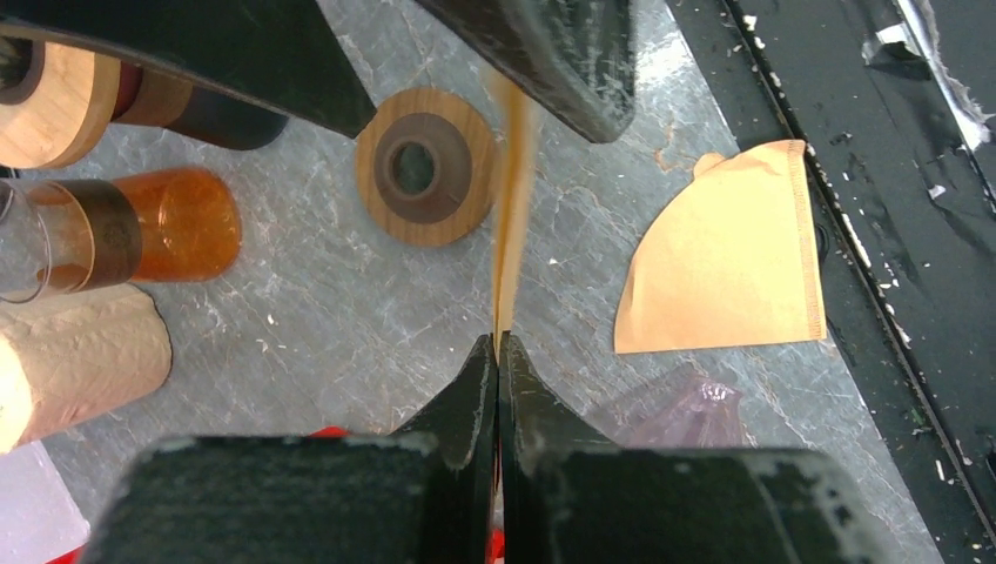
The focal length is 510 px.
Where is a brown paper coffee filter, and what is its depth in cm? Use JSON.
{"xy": [720, 290], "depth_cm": 29.3}
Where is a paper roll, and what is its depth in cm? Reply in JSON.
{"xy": [85, 341], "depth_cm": 37.5}
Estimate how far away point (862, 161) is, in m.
0.26
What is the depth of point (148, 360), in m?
0.42
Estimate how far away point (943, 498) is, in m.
0.29
